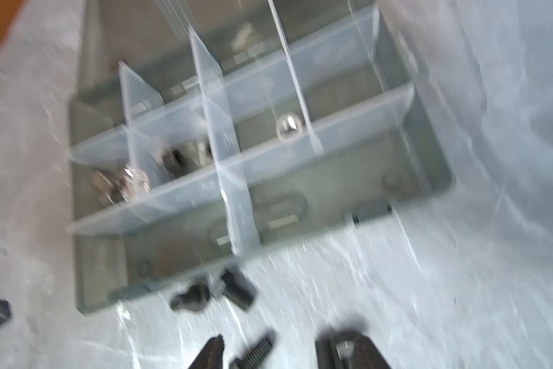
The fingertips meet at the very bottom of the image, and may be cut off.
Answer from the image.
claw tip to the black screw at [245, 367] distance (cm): 15
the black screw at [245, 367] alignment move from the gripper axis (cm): left 3; down 12
